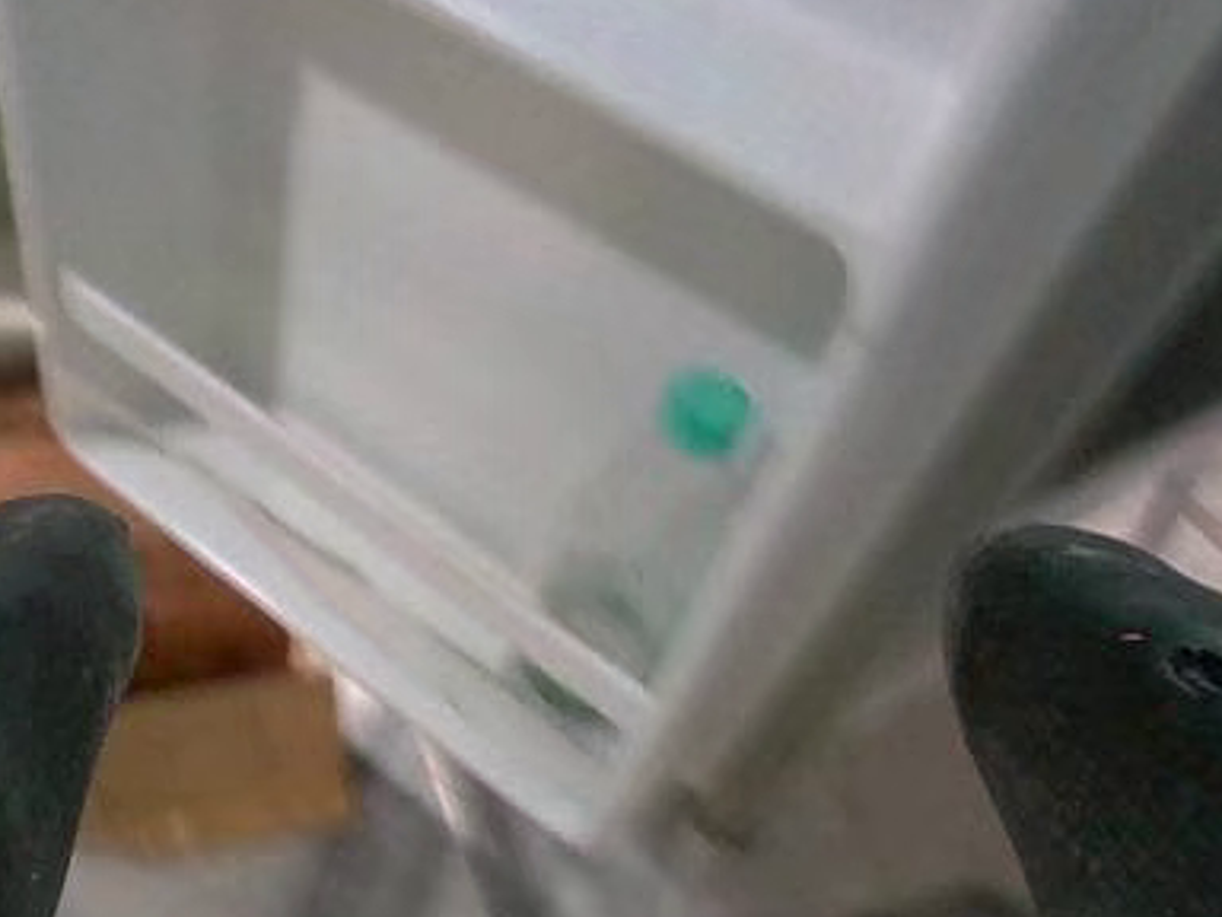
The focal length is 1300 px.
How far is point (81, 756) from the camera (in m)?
0.092
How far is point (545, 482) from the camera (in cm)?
54.1
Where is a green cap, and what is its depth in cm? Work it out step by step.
Position in the image: (704, 412)
Edges: (663, 412), (752, 412)
Size in the image = 752 - 663 = 89 px
Actual size ≈ 3.2 cm
Depth = focal length · actual size / size in the image = 1300 · 3.2 / 89 = 46.7 cm
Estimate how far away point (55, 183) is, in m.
0.525
